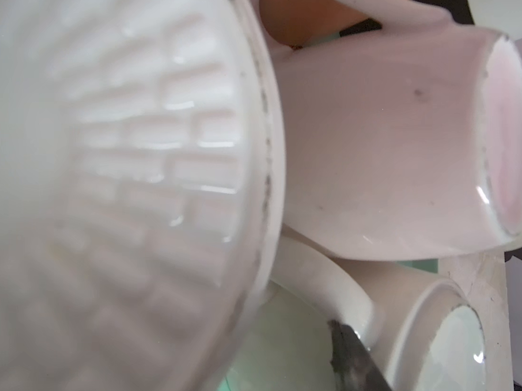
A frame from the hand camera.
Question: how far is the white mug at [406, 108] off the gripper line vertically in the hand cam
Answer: 0.063 meters up in the tool frame.

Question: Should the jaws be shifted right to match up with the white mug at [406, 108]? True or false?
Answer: true

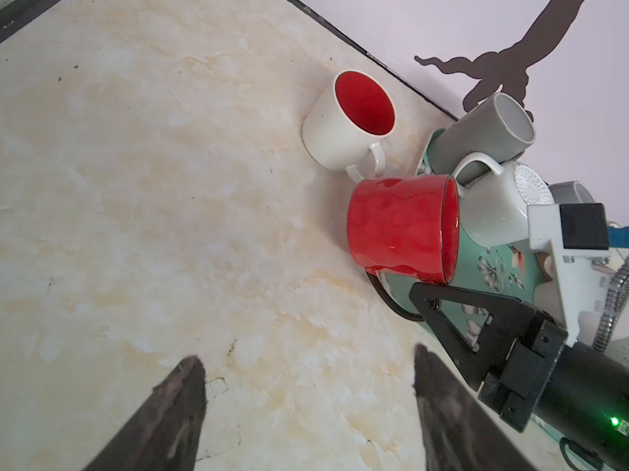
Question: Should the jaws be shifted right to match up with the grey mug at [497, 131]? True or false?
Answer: true

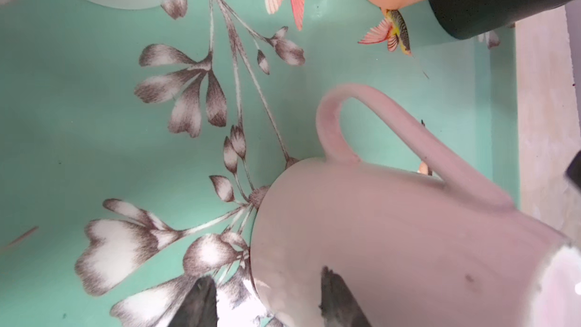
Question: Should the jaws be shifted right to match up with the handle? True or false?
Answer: true

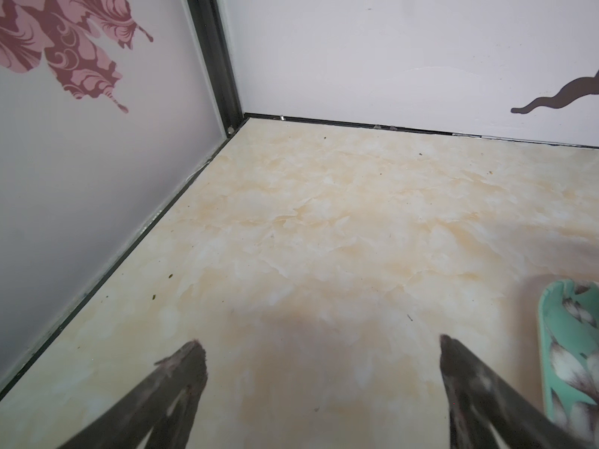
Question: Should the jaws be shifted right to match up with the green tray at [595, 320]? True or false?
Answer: true

